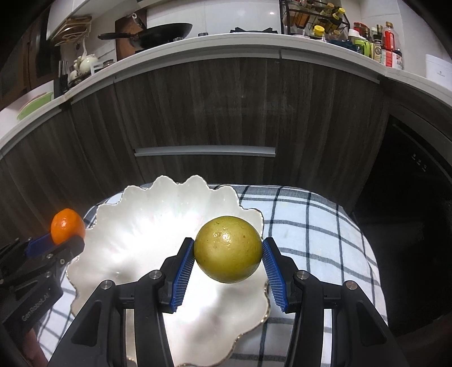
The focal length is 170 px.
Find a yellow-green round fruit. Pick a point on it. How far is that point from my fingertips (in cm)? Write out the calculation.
Where the fingertips would meet: at (229, 242), depth: about 12.9 cm
Yellow-green round fruit: at (228, 245), depth: about 9.7 cm
Ahead = object depth - fingertip depth = 9.7 - 12.9 = -3.2 cm
Right of the fingertips: about -0.1 cm
Down from the fingertips: about -0.8 cm
Distance = sqrt(ahead^2 + right^2 + down^2) = sqrt((-3.2)^2 + (-0.1)^2 + (-0.8)^2) = 3.3 cm
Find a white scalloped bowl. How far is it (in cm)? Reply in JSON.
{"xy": [134, 233], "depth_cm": 26.3}
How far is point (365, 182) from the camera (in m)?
0.540
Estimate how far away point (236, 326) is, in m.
0.140
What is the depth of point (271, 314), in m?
0.175
